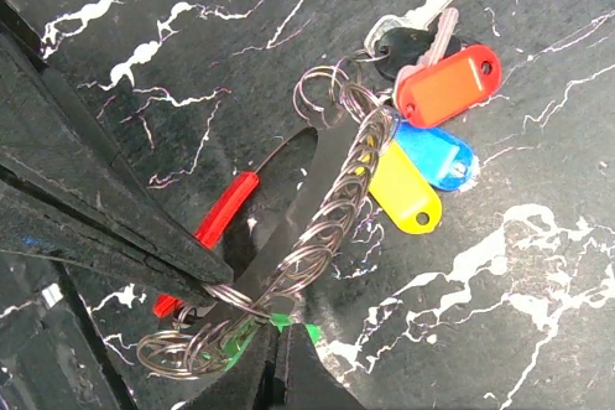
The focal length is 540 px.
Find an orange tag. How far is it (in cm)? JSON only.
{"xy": [452, 86], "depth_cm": 22.0}
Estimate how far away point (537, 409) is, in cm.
23.5
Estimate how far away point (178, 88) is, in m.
0.254
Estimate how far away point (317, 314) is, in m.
0.249
